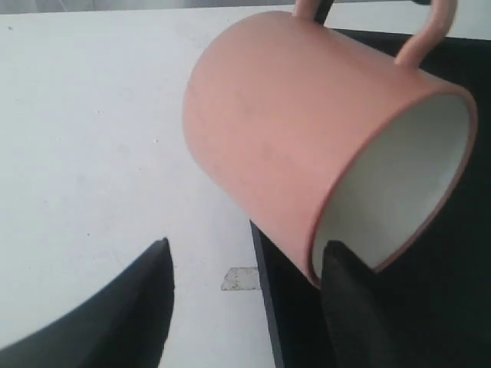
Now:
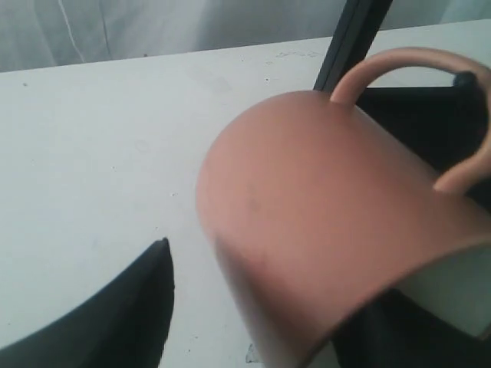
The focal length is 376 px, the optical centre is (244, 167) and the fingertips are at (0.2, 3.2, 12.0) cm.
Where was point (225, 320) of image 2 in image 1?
[207, 253]
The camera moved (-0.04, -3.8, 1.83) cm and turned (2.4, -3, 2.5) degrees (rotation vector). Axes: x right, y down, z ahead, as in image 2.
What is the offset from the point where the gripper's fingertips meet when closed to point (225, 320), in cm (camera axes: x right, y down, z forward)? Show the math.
In image 1: (207, 253)
Lens distortion: small
Without the rotation = (207, 253) rotated by (-2.4, 3, -2.5) degrees = (231, 271)
Disparity in y = 271 - 320 = -49 px
Pixels from centre = 271 - 167 = 104 px
Depth = (focal length · move down - pixels from centre · move ahead) / disparity = (376 · (-3.8) - 104 · 1.83) / (-49) = (-1428.8 - 190.32) / (-49) = -1619.12 / (-49) = 33.0 cm
Right of the camera = (x - centre x) · depth / focal length = (225 - 244) · 33.0 / 376 = -1.7 cm
Down from the camera = (y - centre y) · depth / focal length = (320 - 167) · 33.0 / 376 = 13.4 cm
From the fingertips = (right, down, depth) - fingertips = (-1.7, 13.4, 33.0) - (0.2, 3.2, 12.0) = (-1.9, 10.2, 21.0) cm
Between the fingers? no
